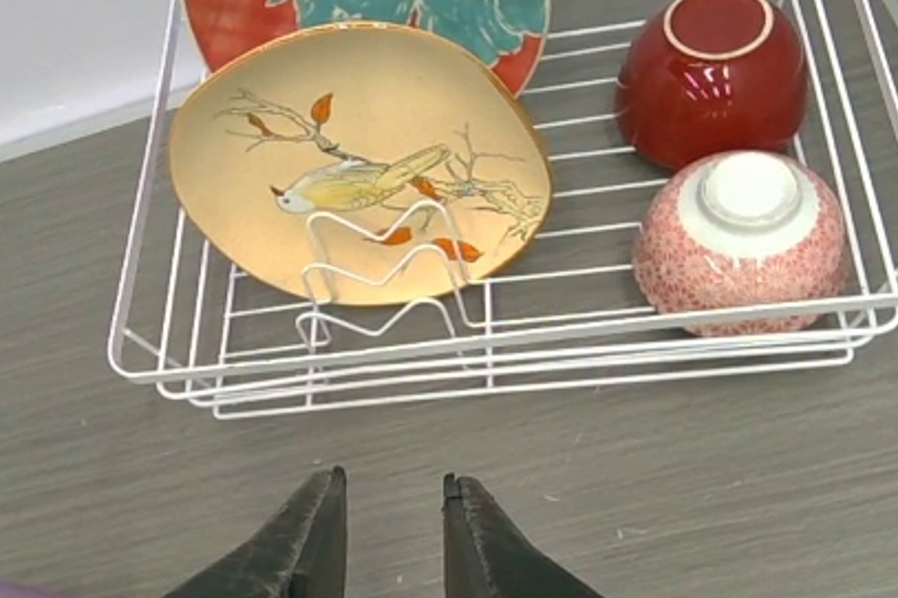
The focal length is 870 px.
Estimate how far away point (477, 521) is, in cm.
11.7
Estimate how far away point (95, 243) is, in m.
0.649
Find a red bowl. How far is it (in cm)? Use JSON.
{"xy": [713, 80], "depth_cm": 48.1}
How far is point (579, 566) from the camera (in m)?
0.462
